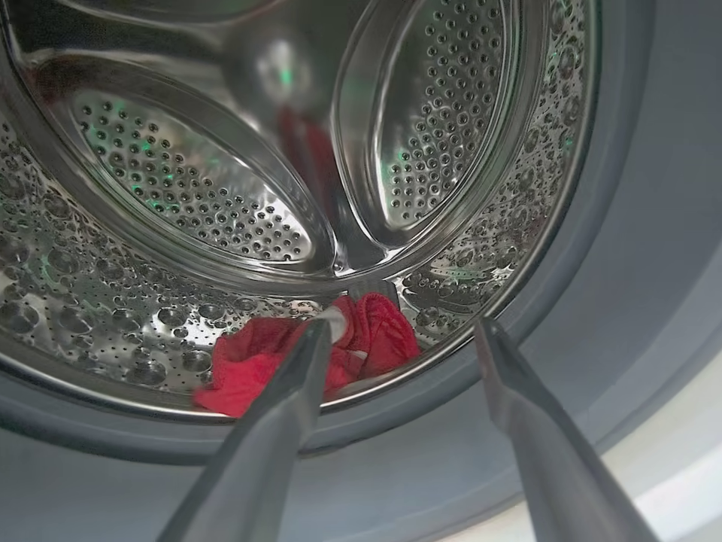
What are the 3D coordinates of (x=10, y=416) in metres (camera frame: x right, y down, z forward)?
(-0.160, 0.067, 0.172)

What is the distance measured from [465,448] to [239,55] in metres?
0.38

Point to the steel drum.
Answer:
(138, 189)

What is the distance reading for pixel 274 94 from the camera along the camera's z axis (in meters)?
0.38

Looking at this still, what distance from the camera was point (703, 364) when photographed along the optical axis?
0.11 meters

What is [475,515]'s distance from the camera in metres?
0.15

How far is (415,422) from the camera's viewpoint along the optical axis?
18.2cm

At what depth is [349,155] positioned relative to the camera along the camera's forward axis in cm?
40.1

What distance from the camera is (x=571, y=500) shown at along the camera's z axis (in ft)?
0.17

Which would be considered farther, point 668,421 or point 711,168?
point 668,421

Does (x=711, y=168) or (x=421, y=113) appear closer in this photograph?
(x=711, y=168)

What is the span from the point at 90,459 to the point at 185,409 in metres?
0.05

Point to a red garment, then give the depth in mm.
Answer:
[244,368], 210 mm

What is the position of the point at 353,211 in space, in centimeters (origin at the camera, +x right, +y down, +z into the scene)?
(-0.9, -6.7, 43.3)

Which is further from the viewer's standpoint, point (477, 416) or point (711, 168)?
point (477, 416)

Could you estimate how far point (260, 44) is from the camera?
13.65 inches

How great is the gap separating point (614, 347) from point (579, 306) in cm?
2.0

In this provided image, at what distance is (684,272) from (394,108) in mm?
335

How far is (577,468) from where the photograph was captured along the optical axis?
2.17 inches
